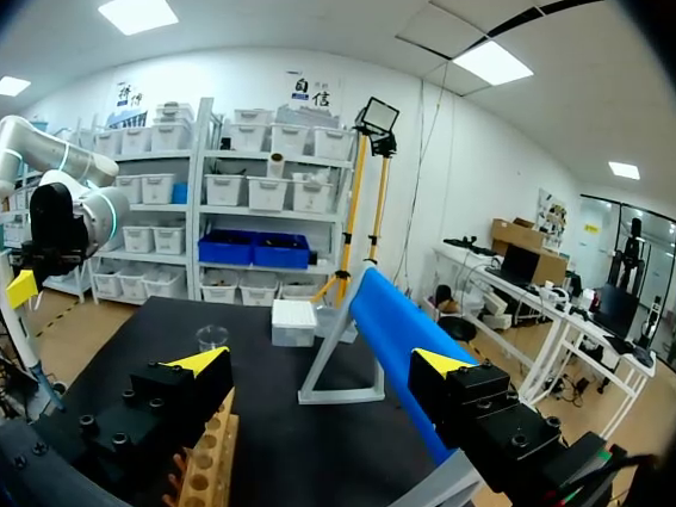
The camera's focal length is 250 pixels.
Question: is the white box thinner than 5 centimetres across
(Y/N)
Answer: N

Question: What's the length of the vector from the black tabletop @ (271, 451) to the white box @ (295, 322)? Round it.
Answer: The real-world distance between the black tabletop and the white box is approximately 31 centimetres.

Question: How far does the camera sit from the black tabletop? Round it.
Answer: Seen from the camera, the black tabletop lies at a depth of 30 centimetres.

